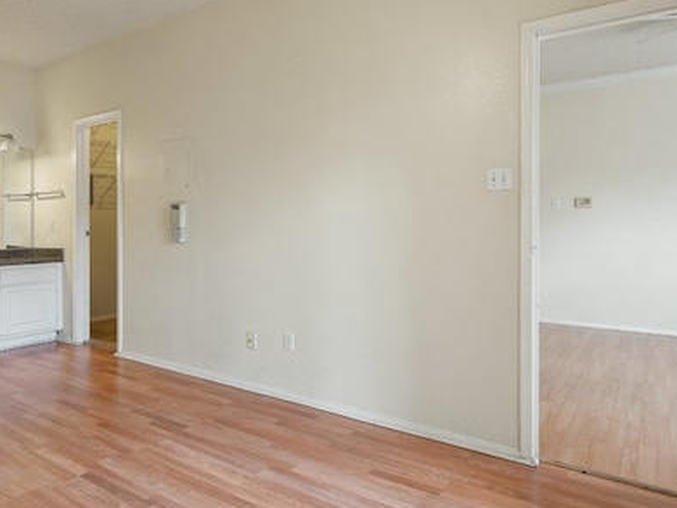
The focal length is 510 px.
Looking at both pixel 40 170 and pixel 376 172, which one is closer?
pixel 376 172

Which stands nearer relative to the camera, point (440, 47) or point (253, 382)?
point (440, 47)

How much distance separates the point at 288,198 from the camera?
338 cm

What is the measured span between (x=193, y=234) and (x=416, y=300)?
1.83 meters

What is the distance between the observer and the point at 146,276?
412 cm

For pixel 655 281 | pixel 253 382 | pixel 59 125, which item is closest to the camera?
pixel 253 382

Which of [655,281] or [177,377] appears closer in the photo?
[177,377]

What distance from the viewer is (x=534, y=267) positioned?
2.69 meters

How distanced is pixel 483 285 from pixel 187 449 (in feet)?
5.79

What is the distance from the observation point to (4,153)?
16.5 feet

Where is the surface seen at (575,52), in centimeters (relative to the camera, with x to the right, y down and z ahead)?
(216, -189, 500)

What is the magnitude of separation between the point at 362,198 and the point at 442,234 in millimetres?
520

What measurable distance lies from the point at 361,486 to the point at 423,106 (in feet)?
6.47

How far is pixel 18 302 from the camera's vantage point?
437 centimetres

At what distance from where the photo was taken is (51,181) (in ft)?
15.7

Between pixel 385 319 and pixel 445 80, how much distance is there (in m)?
1.39

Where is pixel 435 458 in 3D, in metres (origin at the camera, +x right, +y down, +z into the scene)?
(0.46, 1.01, 2.72)

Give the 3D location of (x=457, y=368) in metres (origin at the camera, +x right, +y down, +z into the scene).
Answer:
(0.62, 0.60, 2.90)

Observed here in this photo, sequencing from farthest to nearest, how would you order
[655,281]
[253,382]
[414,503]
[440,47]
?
1. [655,281]
2. [253,382]
3. [440,47]
4. [414,503]

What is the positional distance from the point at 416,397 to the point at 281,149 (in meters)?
1.75

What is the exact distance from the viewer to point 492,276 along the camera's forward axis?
2.80m

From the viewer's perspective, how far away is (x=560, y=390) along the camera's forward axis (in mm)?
3864

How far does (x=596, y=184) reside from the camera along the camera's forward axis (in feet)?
20.1
